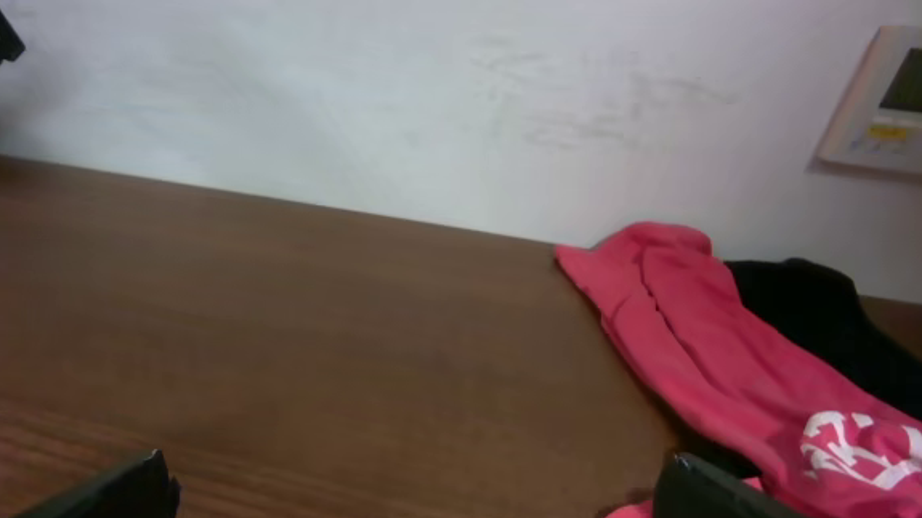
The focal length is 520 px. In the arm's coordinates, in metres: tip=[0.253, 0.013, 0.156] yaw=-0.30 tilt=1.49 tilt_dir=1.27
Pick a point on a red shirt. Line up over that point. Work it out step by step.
Red shirt: at (707, 353)
Going straight down, the gripper lands: below the picture
Error right in the picture ≈ 0.252 m
Error up in the picture ≈ 0.275 m
Picture right, in the arm's axes = (cos(yaw), sin(yaw)) = (cos(-0.30), sin(-0.30)) = (0.955, -0.296)
Picture up, in the arm's axes = (-sin(yaw), cos(yaw)) = (0.296, 0.955)
Move = error right · picture right + error up · picture up = 0.252 · (0.955, -0.296) + 0.275 · (0.296, 0.955) = (0.322, 0.188) m
New position = tip + move = (0.253, 0.013) + (0.322, 0.188) = (0.575, 0.201) m
Distance to move = √(0.322² + 0.188²) = 0.373 m
Lined up already (within 0.02 m)? 0.373 ≥ 0.02, so no
